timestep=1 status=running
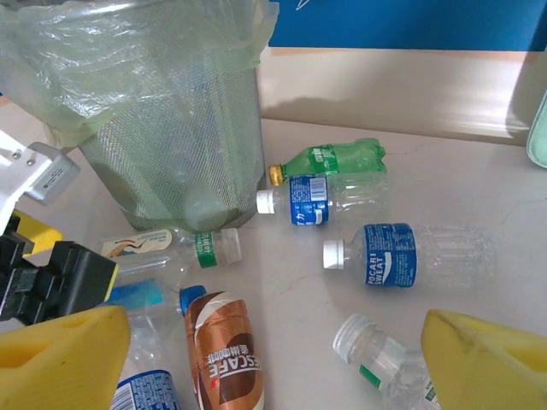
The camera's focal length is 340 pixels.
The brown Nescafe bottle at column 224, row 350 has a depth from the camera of 26.6 centimeters.
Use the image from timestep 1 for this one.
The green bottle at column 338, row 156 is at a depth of 44.6 centimeters.
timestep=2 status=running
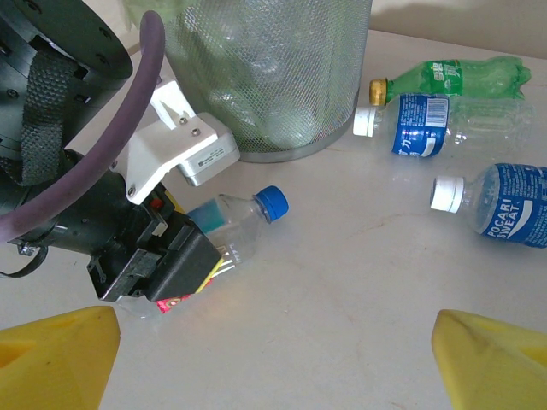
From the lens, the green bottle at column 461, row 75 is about 35.1 centimeters away.
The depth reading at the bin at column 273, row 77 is 30.3 centimeters.
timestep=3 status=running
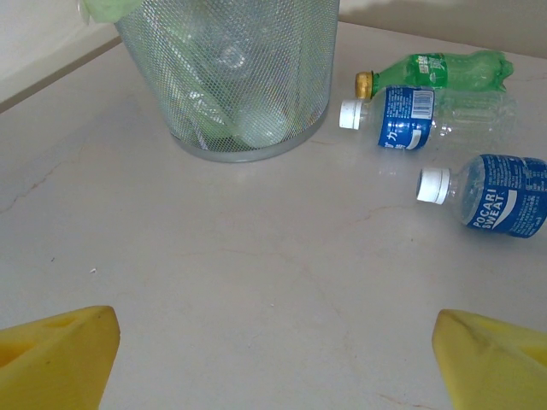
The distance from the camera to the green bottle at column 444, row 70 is 35.3 centimeters.
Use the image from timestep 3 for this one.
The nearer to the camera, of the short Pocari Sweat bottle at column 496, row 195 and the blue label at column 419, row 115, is the short Pocari Sweat bottle.
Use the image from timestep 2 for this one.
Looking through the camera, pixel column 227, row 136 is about 21.6 centimeters away.
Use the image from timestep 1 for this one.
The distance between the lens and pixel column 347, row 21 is 52.6 centimeters.
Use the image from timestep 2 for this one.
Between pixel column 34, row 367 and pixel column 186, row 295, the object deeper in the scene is pixel column 186, row 295.
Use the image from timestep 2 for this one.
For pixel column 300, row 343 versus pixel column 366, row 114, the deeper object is pixel column 366, row 114.
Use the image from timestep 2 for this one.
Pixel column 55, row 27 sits 12.5 centimeters from the camera.
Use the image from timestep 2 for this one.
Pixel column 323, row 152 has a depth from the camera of 39.0 centimeters.
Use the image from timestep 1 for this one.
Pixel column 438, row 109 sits 55.2 centimeters from the camera.
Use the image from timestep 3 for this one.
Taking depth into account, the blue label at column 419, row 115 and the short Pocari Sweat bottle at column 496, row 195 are 10.6 centimeters apart.
